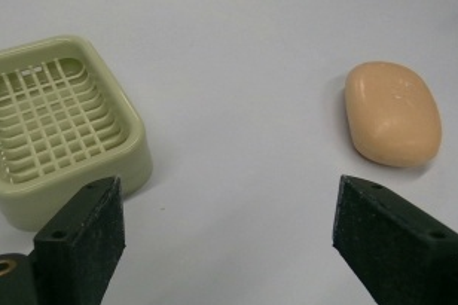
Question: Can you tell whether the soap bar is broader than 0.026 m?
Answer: Yes

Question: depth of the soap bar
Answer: 0.200 m

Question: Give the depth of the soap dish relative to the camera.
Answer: 0.195 m

